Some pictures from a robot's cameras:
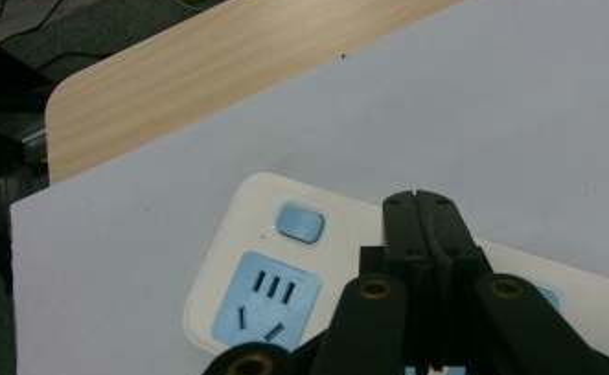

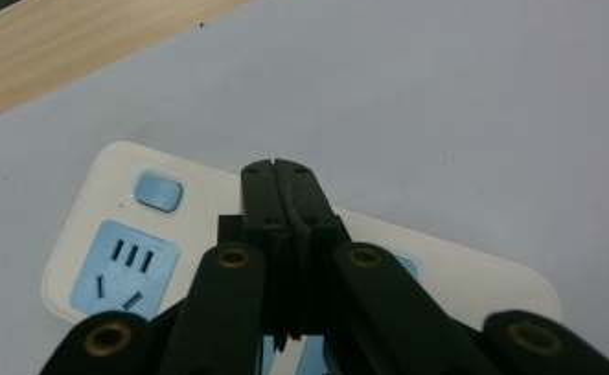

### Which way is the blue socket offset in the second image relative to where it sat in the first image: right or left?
Left.

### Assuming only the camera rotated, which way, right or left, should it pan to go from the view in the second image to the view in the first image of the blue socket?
Left.

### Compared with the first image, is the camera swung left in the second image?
No.

